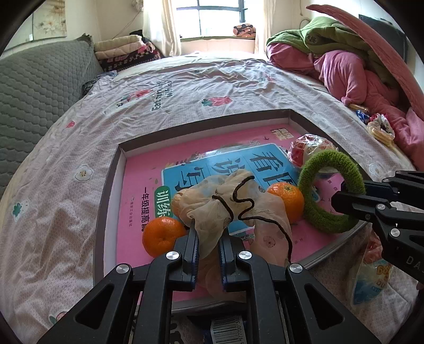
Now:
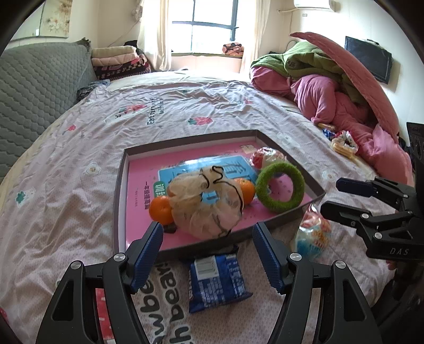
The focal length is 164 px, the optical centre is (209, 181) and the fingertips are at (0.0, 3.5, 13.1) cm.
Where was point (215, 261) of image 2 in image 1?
[243, 327]
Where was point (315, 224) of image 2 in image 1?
[380, 256]
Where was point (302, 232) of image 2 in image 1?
[365, 269]
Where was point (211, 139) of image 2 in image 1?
[233, 123]
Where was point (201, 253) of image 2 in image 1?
[222, 312]
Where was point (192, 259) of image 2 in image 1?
[208, 320]
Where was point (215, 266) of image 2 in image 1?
[242, 335]
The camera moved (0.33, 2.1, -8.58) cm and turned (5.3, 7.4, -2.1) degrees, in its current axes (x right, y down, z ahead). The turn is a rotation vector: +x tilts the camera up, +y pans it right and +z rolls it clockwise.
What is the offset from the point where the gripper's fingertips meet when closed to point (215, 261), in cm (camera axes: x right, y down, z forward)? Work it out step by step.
Match in image 1: (243, 327)
Lens distortion: too large to triangulate
Estimated depth ~ 15.2 cm
Right of the camera ~ 0.6 cm
Down from the camera ~ 8.1 cm
Offset = (right, down, depth) - fingertips = (0.6, 8.1, 15.2) - (0.0, 3.5, 13.1) = (0.6, 4.6, 2.1) cm
Between the fingers? no
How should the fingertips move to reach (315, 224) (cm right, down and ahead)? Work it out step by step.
Match in image 1: (380, 256)
Lens distortion: too large to triangulate
Estimated depth ~ 15.9 cm
Right of the camera ~ 12.4 cm
Down from the camera ~ 5.0 cm
Offset = (right, down, depth) - fingertips = (12.4, 5.0, 15.9) - (0.0, 3.5, 13.1) = (12.4, 1.5, 2.8) cm
Between the fingers? no
